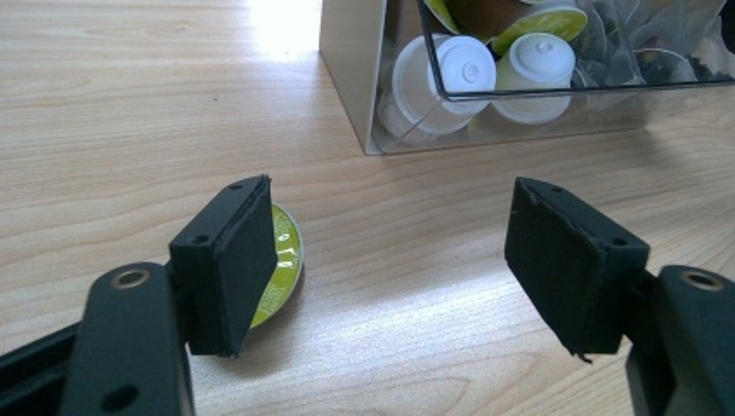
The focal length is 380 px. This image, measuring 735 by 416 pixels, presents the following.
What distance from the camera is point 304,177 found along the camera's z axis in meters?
0.220

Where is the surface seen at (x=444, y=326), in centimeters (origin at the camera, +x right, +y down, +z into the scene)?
(3.7, 5.6, 17.9)

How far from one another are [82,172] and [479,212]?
0.221 m

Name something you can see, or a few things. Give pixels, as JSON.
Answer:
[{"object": "green-lidded capsule", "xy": [281, 260]}]

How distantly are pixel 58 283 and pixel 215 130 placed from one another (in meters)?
0.114

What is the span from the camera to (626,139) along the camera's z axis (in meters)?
0.307

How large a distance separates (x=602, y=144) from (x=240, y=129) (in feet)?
0.896

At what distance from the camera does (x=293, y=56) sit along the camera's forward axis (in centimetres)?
29.5

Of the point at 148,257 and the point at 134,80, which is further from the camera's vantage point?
the point at 134,80

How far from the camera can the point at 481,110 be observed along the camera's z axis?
0.208 metres

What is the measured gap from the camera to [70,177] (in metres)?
0.193

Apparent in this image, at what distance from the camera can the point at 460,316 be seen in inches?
7.23

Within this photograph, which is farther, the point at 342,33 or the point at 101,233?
the point at 342,33

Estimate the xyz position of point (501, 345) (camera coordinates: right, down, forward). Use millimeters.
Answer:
(64, 65, 178)

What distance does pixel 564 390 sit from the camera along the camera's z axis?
6.69 inches

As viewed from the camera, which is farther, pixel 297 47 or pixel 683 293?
pixel 297 47

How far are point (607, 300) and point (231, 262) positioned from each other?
0.076m

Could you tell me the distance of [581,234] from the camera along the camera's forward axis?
77mm
